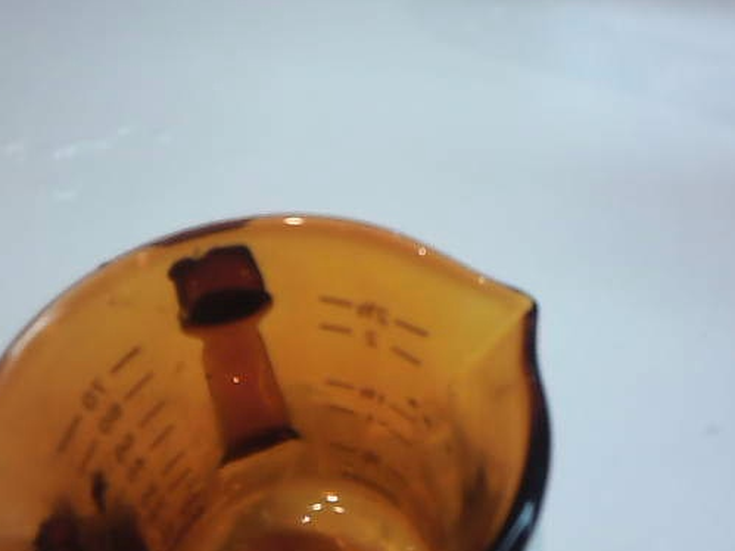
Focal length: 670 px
what depth is the surface at column 662, row 444 at
a: 14.7 cm
b: 23.2 cm
=> a
Depth reading at the cup at pixel column 324, row 389?
a: 43.6 cm
b: 5.0 cm
c: 21.2 cm
d: 10.3 cm
=> d
what is distance of the surface at column 719, row 114 to the camera
a: 14.4 cm
b: 8.3 cm
c: 44.0 cm
d: 25.2 cm
=> d
Estimate the camera's range to the surface at column 666, row 308.
a: 17.7 cm
b: 31.2 cm
c: 5.7 cm
d: 10.1 cm
=> a
What is the distance between the camera and the surface at column 597, row 388?
a: 15.8 cm
b: 30.0 cm
=> a
Could you check which is nearer to the camera, the surface at column 697, row 451 or the surface at column 695, row 260?
a: the surface at column 697, row 451
b: the surface at column 695, row 260
=> a
What distance separates the surface at column 461, row 205 from the camera?
a: 37.1 cm
b: 21.0 cm
=> b
Measure how far the cup at pixel column 324, row 389 and the surface at column 695, row 260 are from each other.
a: 13.5 cm
b: 26.3 cm
=> a
